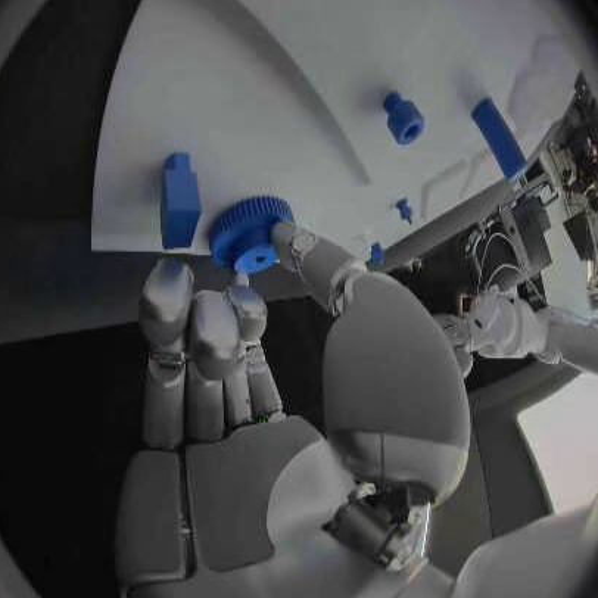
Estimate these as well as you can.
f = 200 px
Relative to the camera, the point at <323, 158> sits at a depth of 10.1 cm.
In this image, the depth of the point at <302, 111> is roughly 7.0 cm.
From where the picture was taken, the point at <249, 248> is about 11.6 cm away.
